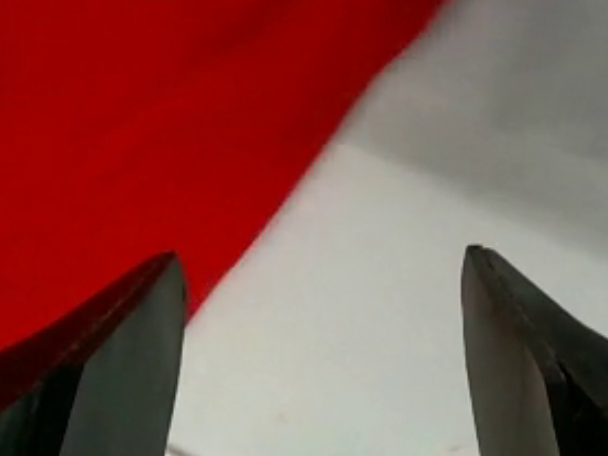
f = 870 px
### From this vantage point, how far off is the point at [86, 384] in centimetres? Digits only.
9.7

### Figure out whether the point at [132, 97] or the point at [308, 264] is nearer the camera.
point at [132, 97]

### Along the viewing direction, how far away is the point at [249, 294] in centimetres? Digits only.
26.0

